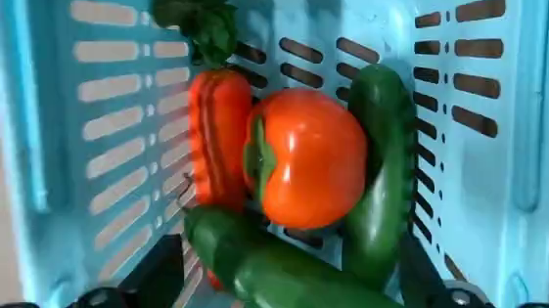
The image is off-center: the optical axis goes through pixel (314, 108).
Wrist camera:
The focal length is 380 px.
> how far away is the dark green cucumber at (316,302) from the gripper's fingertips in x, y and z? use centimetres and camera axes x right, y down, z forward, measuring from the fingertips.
1.0, 5.8, 6.3
